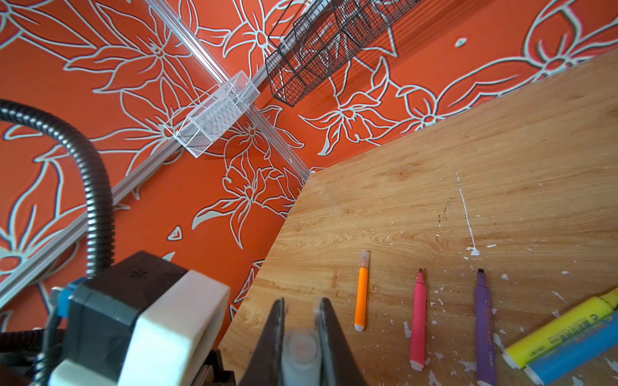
<question>Estimate how far the orange pen at (x=361, y=293) sits to the left or right of the gripper tips.</question>
<answer>Roughly 10.5 centimeters right for the orange pen at (x=361, y=293).</answer>
<question>How much approach distance remains between the fingertips and the orange pen at (x=361, y=293)?</question>
<answer>About 19.0 centimeters along the axis.</answer>
